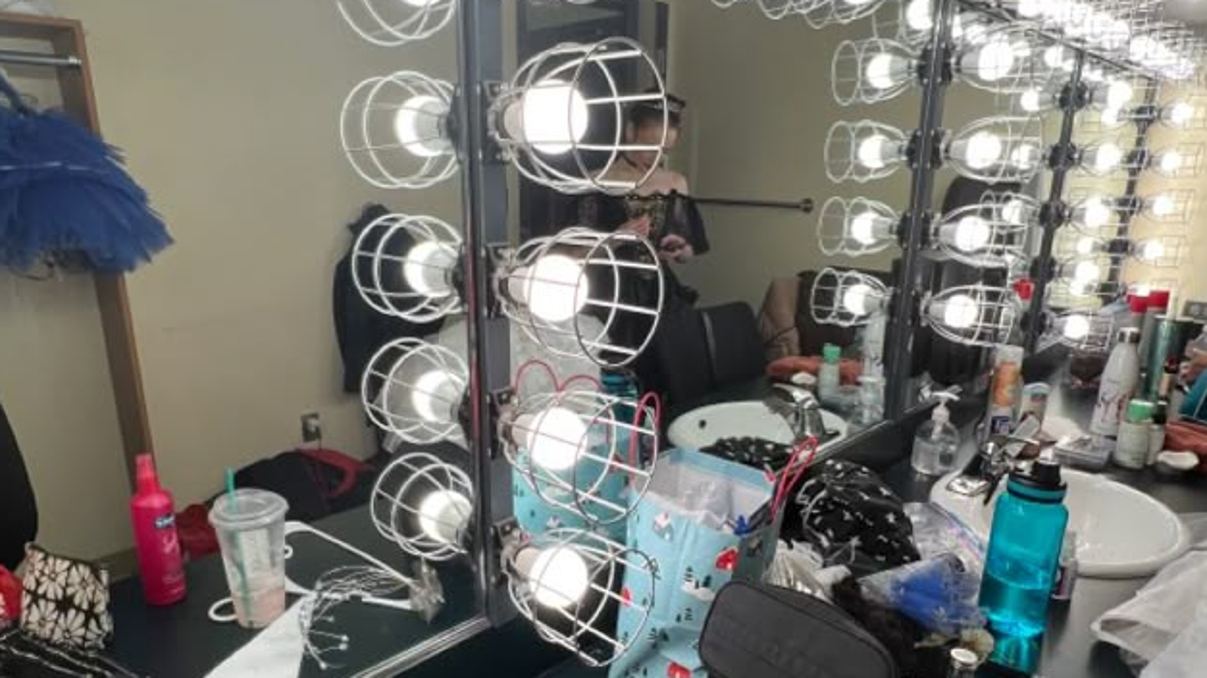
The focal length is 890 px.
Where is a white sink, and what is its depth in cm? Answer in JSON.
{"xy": [1096, 524], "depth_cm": 134.4}
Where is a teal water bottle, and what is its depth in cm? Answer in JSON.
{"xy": [1025, 549], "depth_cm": 98.4}
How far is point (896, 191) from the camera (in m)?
1.568
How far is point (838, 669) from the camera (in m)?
0.725
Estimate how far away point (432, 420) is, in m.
0.863
